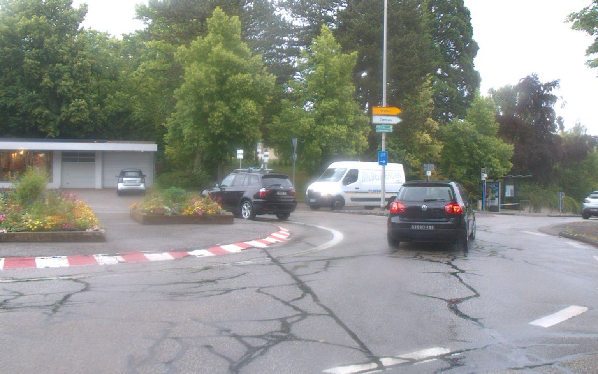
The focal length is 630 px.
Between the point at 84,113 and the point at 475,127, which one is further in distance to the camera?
the point at 84,113

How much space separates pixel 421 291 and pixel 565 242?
27.0 ft

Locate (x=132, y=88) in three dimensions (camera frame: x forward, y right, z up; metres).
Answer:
(61.74, -16.47, 9.26)

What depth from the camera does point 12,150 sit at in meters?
41.7

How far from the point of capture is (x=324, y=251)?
12912 mm

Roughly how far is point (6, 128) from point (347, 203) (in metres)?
40.0

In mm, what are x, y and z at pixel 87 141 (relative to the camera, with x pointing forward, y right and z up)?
(50230, -17005, 3465)

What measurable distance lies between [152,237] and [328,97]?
28722mm

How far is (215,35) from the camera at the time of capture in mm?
37903

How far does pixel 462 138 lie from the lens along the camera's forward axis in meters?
49.7

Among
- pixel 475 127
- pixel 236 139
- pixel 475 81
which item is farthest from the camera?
pixel 475 81

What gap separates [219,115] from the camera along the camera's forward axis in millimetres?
35258

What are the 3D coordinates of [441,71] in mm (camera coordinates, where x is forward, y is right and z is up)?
(57621, 13108, 10146)

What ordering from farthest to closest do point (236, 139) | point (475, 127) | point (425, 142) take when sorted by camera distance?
point (475, 127) → point (425, 142) → point (236, 139)

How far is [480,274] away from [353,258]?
2612 millimetres

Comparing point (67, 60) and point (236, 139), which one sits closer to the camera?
point (236, 139)

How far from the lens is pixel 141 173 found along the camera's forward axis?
38312 millimetres

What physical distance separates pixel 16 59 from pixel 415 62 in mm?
37252

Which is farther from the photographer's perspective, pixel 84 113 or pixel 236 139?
pixel 84 113

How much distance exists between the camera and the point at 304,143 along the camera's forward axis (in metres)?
41.4

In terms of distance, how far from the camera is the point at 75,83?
5744 cm

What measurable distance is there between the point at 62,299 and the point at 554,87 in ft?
186

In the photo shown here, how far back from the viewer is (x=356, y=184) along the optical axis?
31.2 meters
